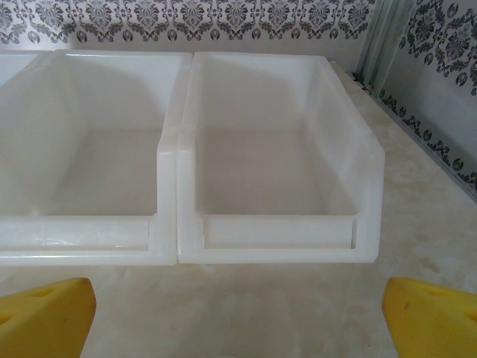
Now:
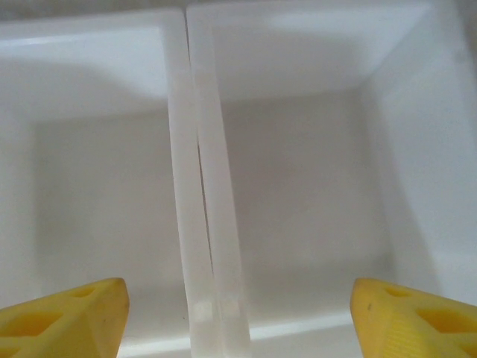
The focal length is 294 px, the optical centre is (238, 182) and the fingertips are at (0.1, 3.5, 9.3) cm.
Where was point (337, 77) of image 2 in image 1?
[284, 117]
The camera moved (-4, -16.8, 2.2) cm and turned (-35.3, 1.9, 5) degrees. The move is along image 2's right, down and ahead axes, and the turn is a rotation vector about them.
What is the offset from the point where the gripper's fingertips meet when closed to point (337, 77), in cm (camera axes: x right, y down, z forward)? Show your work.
In image 1: (284, 117)
Lens distortion: small
Without the rotation = (284, 117) rotated by (35.3, -1.9, -5) degrees = (273, -147)
Shift in y = -147 - 77 = -224 px
Pixels from centre = -147 - 182 = -329 px
Depth = (focal length · move down - pixels from centre · move ahead) / shift = (294 · (-16.8) - (-329) · 2.2) / (-224) = (-4939.2 - (-723.8)) / (-224) = -4215.4 / (-224) = 18.8 cm
Right of the camera = (x - centre x) · depth / focal length = (337 - 238) · 18.8 / 294 = 6.3 cm
Down from the camera = (y - centre y) · depth / focal length = (77 - 182) · 18.8 / 294 = -6.7 cm
From the fingertips = (right, down, depth) - fingertips = (6.3, -6.7, 18.8) - (0.1, 3.5, 9.3) = (6.2, -10.2, 9.5) cm
Between the fingers? no
